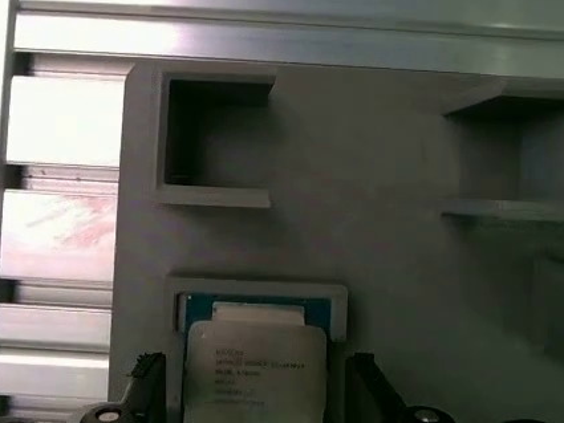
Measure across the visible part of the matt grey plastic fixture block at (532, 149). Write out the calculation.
Real size ≈ 3.7 cm
Opposite edges: (532, 84), (532, 219)
Size in the image = 219 − 84 = 135 px
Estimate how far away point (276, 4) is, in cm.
18.7
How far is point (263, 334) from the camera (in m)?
0.160
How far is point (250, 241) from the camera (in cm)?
17.6
